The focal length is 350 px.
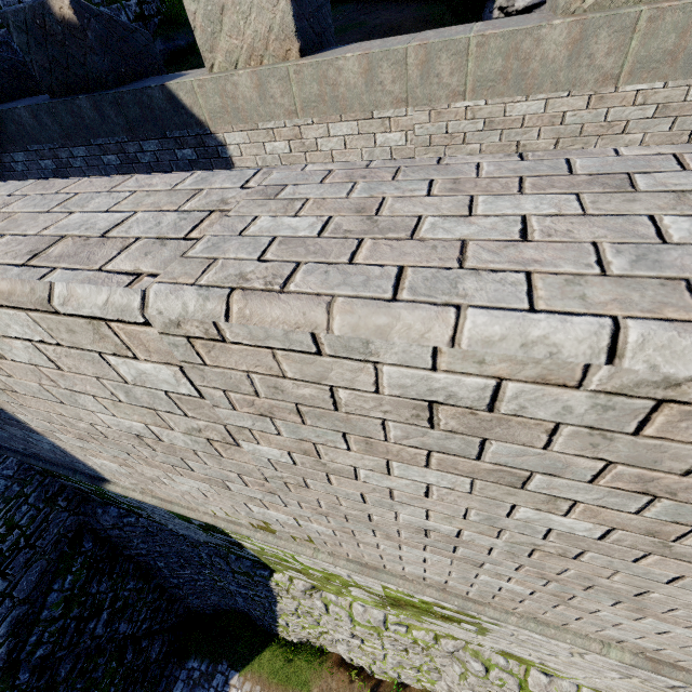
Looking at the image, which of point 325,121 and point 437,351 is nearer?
point 437,351

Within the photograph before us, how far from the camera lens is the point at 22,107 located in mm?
5320

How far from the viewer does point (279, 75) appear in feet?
13.0

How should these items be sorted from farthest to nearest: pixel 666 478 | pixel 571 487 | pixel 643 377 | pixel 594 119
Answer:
pixel 594 119, pixel 571 487, pixel 666 478, pixel 643 377

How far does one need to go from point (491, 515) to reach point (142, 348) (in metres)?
1.36

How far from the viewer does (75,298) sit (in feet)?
3.53

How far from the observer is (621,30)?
9.74ft

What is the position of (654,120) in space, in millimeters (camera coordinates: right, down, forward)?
(2962, -2163, 3320)

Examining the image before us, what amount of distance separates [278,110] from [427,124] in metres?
1.83

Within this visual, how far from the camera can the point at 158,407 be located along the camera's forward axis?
150cm

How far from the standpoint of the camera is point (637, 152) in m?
1.10

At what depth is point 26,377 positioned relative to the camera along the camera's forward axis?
1.77 m

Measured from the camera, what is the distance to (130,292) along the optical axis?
1.00 m

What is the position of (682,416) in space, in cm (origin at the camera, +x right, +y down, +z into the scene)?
(65, 14, 67)

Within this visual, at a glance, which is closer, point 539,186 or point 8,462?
point 539,186

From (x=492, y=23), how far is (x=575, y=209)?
4.11m

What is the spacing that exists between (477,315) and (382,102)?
4132 millimetres

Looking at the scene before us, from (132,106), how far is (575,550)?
259 inches

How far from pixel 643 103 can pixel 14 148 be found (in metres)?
9.02

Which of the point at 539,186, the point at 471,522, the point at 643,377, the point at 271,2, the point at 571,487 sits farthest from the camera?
the point at 271,2

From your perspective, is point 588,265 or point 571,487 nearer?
point 588,265

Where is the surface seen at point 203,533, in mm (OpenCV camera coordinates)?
(-3381, 4460, 8227)

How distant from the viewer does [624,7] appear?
3.02m
